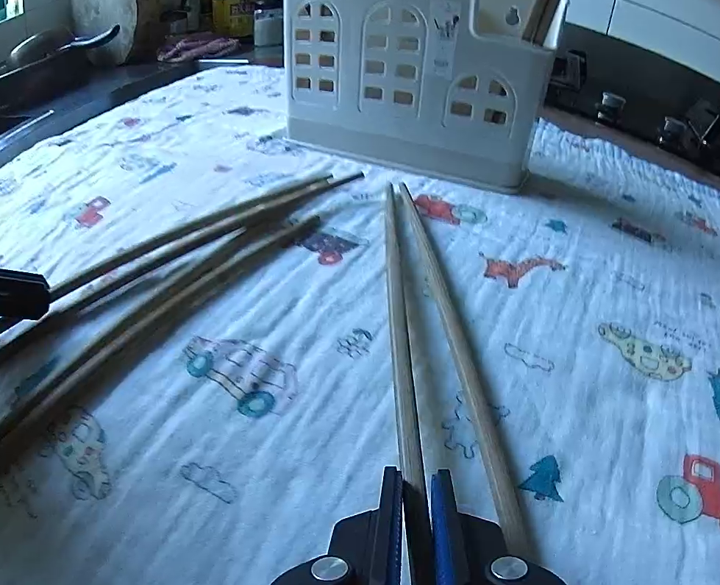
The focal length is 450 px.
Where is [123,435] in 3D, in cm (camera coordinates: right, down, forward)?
(-8.8, 4.8, 14.4)

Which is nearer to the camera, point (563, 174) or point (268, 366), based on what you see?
point (268, 366)

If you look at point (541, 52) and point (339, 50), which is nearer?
point (541, 52)

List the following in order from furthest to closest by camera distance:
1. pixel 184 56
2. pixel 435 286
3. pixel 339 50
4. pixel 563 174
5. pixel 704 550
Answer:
pixel 184 56 > pixel 563 174 > pixel 339 50 > pixel 435 286 > pixel 704 550

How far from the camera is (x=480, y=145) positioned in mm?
284

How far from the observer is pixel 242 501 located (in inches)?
5.01

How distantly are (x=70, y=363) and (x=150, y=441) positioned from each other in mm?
60

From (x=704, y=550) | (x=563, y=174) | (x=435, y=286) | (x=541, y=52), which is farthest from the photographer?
(x=563, y=174)

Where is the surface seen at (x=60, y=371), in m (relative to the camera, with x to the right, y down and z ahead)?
(-0.129, 0.027, 0.161)

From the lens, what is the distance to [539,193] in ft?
0.984

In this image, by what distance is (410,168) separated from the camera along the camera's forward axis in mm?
312

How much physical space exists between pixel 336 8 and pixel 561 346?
0.257 metres

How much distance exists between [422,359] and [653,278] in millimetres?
166

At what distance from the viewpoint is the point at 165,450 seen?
14.0 cm

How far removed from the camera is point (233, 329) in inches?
7.28

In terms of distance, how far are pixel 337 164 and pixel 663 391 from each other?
0.253 m

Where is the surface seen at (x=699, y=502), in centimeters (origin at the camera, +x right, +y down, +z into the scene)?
(12.8, 7.4, 12.1)

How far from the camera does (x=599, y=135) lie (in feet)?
1.564

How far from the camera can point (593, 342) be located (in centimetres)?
18.5

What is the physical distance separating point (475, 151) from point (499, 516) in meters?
0.235

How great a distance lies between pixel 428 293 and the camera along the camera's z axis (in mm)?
204

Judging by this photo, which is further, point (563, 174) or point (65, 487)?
point (563, 174)

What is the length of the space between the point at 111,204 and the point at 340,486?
0.840 feet
